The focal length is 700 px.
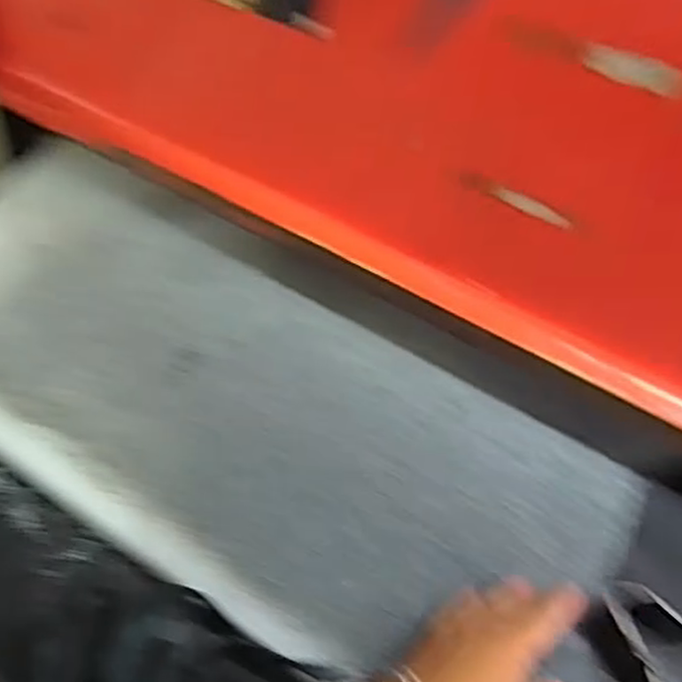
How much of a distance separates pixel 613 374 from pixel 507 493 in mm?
110

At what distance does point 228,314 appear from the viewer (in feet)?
2.066

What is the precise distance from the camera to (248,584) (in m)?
0.490

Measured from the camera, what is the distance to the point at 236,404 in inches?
23.03

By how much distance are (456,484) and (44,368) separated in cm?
35.6

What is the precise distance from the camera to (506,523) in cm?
55.8

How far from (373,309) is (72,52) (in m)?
0.358

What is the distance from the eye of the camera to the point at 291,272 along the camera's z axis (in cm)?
66.7

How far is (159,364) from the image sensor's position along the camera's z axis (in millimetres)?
596

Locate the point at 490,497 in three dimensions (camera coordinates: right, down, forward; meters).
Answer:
(0.111, 0.126, 0.572)

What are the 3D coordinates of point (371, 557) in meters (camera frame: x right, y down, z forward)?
(0.022, 0.161, 0.512)

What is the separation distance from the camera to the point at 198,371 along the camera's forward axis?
23.51 inches

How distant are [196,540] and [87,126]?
1.387ft

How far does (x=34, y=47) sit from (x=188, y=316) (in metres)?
0.292

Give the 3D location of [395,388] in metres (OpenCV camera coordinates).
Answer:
(0.040, 0.045, 0.615)

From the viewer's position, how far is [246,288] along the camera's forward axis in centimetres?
64.6

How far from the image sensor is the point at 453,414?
610 millimetres
